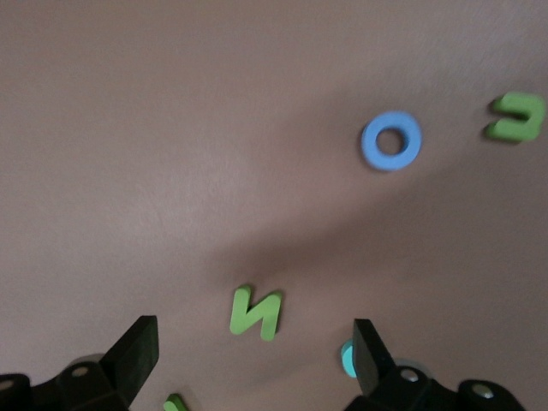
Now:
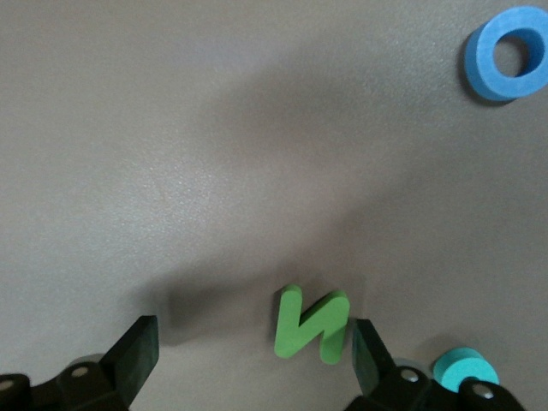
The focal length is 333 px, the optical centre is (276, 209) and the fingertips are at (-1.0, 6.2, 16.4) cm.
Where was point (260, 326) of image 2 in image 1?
[220, 312]
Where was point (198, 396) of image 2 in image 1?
[178, 358]
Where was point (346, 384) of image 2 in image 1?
[278, 357]
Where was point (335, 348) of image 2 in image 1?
[271, 330]
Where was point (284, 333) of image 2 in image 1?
[236, 317]
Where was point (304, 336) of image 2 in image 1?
[250, 320]
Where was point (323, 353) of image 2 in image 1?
[262, 333]
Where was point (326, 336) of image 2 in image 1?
[265, 321]
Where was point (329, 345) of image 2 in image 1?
[266, 328]
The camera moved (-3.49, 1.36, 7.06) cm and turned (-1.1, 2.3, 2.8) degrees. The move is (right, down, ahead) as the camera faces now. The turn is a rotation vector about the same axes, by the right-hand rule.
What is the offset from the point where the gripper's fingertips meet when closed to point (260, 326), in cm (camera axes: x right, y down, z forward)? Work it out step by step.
Same point in image 1: (220, 312)
Lens distortion: small
Without the rotation = (220, 312) rotated by (1.1, -2.3, -2.8) degrees = (211, 309)
Disparity in x = 211 - 260 = -49 px
Pixels from centre = 211 - 276 = -65 px
Depth = (focal length * move right - pixels from centre * move ahead) / disparity = (333 * (-3.49) - (-65) * 7.06) / (-49) = (-1162.17 - (-458.9)) / (-49) = -703.27 / (-49) = 14.4 cm
Right of the camera = (x - centre x) * depth / focal length = (260 - 276) * 14.4 / 333 = -0.7 cm
Down from the camera = (y - centre y) * depth / focal length = (326 - 209) * 14.4 / 333 = 5.1 cm
Offset = (right, down, depth) - fingertips = (-0.7, 5.1, 14.4) - (-1.0, 6.2, 16.4) = (0.3, -1.1, -2.0) cm
Between the fingers? maybe
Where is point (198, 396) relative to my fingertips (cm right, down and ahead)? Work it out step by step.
Same point in image 1: (178, 358)
Lens distortion: small
Without the rotation = (178, 358) rotated by (1.1, -2.3, -2.8) degrees = (172, 357)
Disparity in y = 357 - 396 = -39 px
Pixels from centre = 357 - 209 = 148 px
Depth = (focal length * move down - pixels from centre * move ahead) / disparity = (333 * 1.36 - 148 * 7.06) / (-39) = (452.88 - 1044.88) / (-39) = -592 / (-39) = 15.2 cm
Right of the camera = (x - centre x) * depth / focal length = (198 - 276) * 15.2 / 333 = -3.6 cm
Down from the camera = (y - centre y) * depth / focal length = (396 - 209) * 15.2 / 333 = 8.5 cm
Offset = (right, down, depth) - fingertips = (-3.6, 8.5, 15.2) - (-1.0, 6.2, 16.4) = (-2.6, 2.3, -1.2) cm
Between the fingers? no
